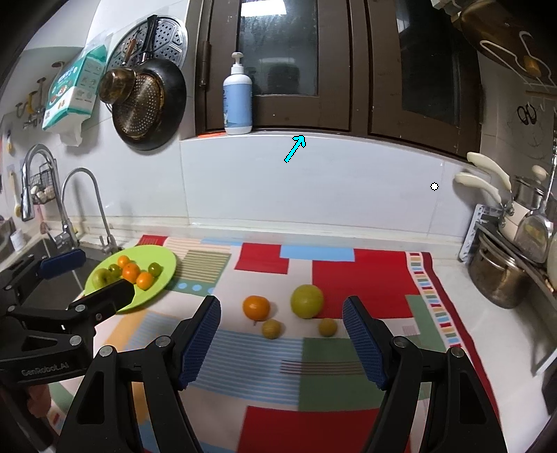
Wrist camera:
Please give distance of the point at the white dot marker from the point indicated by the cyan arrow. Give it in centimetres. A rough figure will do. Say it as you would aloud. thirty-one centimetres
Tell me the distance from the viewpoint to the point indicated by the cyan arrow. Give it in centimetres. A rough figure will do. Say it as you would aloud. thirty-eight centimetres
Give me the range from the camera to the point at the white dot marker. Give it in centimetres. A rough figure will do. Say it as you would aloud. thirty-eight centimetres
